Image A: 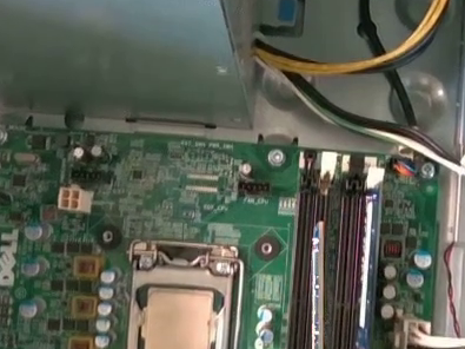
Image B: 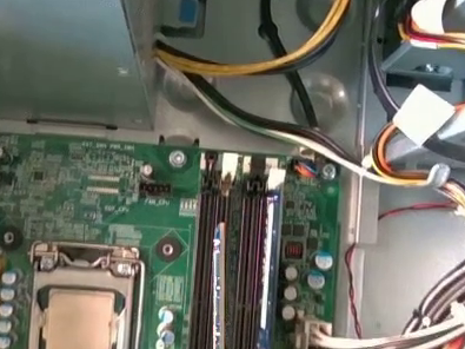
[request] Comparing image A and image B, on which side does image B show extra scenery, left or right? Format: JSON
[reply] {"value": "right"}
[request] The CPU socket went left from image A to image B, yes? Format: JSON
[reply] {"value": "yes"}
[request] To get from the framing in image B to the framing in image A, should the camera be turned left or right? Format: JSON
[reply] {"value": "left"}
